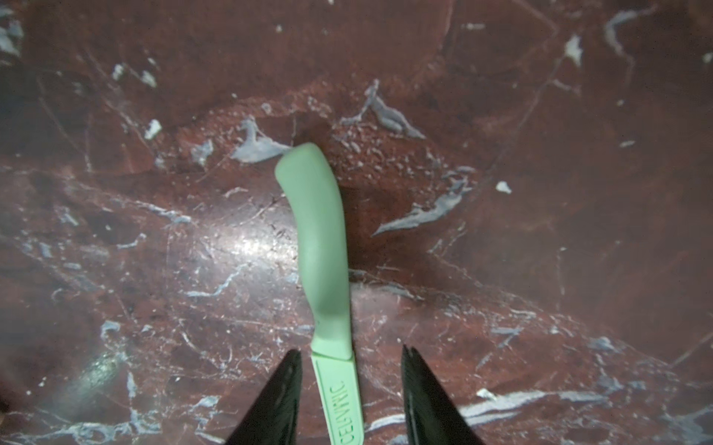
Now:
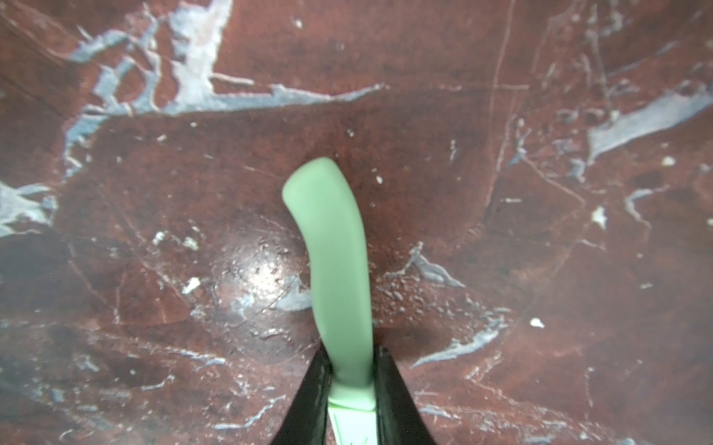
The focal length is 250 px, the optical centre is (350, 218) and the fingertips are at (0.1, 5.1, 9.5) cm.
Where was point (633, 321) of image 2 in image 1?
[611, 189]
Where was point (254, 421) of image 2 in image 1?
[222, 289]
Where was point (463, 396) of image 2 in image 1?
[426, 274]
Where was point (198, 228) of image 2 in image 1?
[154, 60]
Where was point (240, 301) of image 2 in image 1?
[200, 149]
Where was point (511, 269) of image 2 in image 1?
[475, 116]
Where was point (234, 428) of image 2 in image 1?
[204, 296]
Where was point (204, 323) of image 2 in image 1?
[168, 174]
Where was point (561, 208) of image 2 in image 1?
[530, 38]
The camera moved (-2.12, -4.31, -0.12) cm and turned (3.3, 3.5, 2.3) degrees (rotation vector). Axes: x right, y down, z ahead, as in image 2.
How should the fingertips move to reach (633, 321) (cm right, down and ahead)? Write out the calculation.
Match in image 1: (611, 189)
Lens distortion: small
Without the rotation = (611, 189) rotated by (-3.3, -3.5, -2.3) degrees = (579, 195)
Shift in y = 195 - 321 = -126 px
Pixels from centre = 195 - 218 = -23 px
Depth = (focal length * move down - pixels from centre * move ahead) / shift = (250 * (-4.31) - (-23) * (-0.12)) / (-126) = (-1077.5 - 2.76) / (-126) = -1080.26 / (-126) = 8.6 cm
Right of the camera ~ 9.7 cm
Down from the camera ~ 3.3 cm
From the fingertips = (right, down, depth) - fingertips = (9.7, 3.3, 8.6) - (0.1, 5.1, 9.5) = (9.6, -1.8, -0.9) cm
Between the fingers? no
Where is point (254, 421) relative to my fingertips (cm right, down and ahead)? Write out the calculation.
Match in image 1: (222, 289)
Lens distortion: small, but non-square pixels can throw off triangulation
Estimated depth ~ 10.8 cm
Right of the camera ~ -4.2 cm
Down from the camera ~ 8.2 cm
From the fingertips = (right, down, depth) - fingertips = (-4.2, 8.2, 10.8) - (0.1, 5.1, 9.5) = (-4.3, 3.1, 1.3) cm
Between the fingers? no
